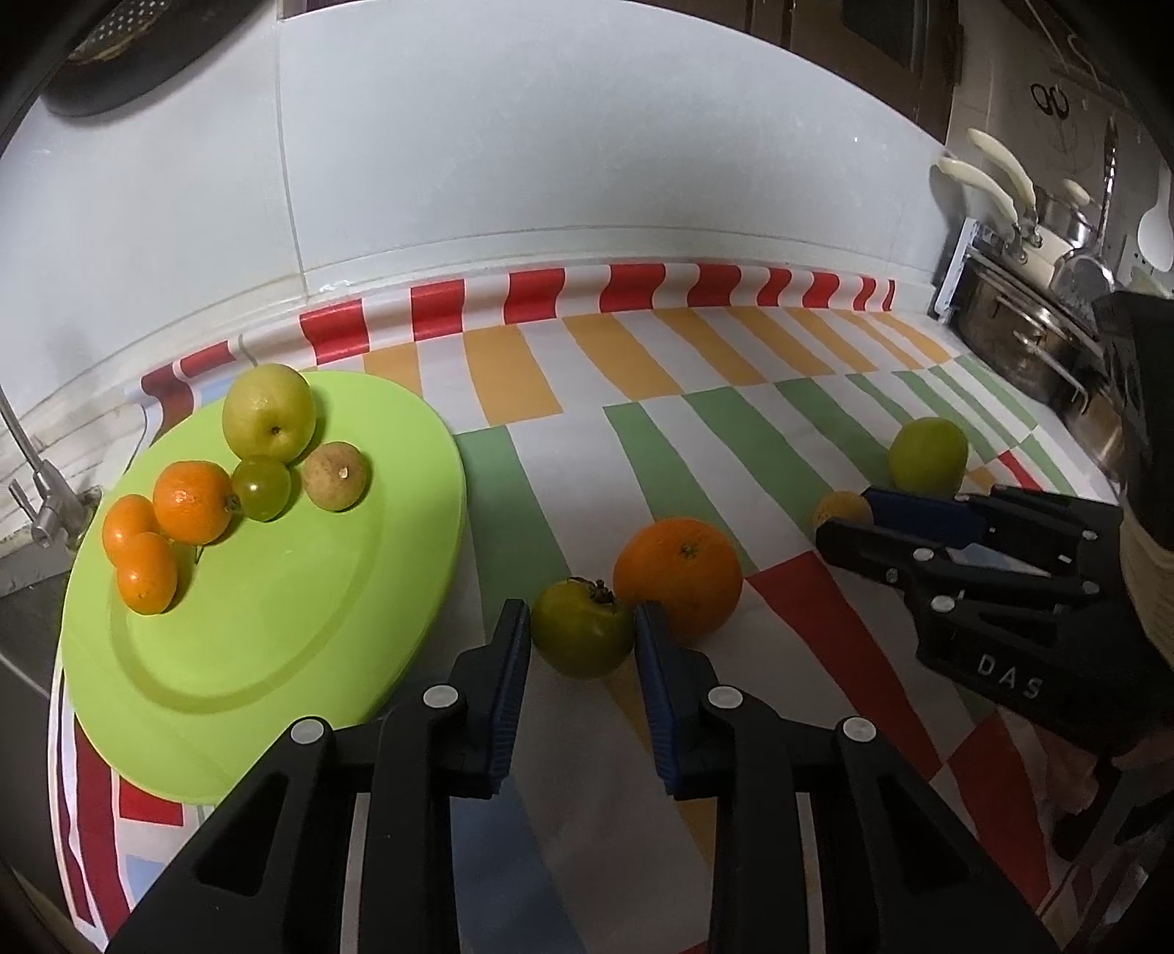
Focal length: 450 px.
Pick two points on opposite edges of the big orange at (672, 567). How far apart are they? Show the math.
Actual size ≈ 3.9 cm
Endpoints: (632, 538), (733, 611)
Size in the image = √((733 − 632)² + (611 − 538)²) = 125 px
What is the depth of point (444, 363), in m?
0.255
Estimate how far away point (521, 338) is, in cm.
27.7
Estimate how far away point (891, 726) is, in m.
0.119
